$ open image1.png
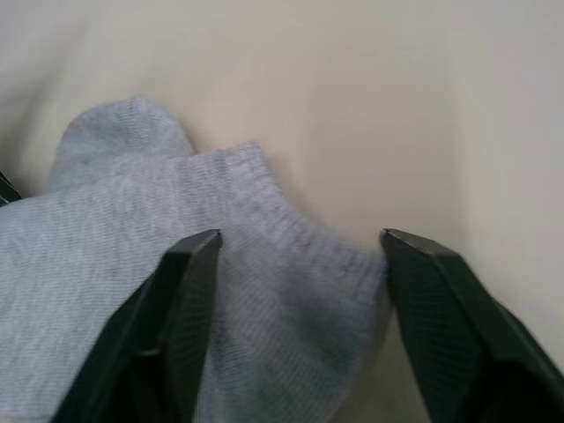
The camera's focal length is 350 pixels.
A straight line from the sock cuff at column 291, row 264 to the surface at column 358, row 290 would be 0.8 inches long.
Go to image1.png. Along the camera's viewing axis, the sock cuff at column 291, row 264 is 3.7 inches out.
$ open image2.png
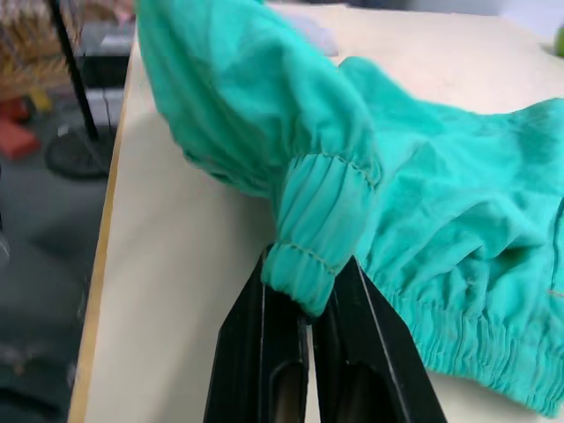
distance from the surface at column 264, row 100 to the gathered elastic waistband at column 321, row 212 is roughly 1.5 inches
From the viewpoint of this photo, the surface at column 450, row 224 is 5.4 inches away.
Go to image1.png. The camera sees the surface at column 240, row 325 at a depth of 3.5 inches.
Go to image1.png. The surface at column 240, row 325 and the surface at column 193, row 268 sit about 1.0 inches from each other.
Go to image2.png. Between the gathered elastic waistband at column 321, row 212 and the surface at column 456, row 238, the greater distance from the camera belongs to the surface at column 456, row 238.
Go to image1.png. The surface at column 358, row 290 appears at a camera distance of 3.4 inches.
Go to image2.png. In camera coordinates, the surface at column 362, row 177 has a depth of 2.7 inches.
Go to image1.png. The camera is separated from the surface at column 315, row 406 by 3.1 inches.
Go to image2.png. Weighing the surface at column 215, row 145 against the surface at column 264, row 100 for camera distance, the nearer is the surface at column 264, row 100.
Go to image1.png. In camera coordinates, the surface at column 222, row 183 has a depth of 4.4 inches.
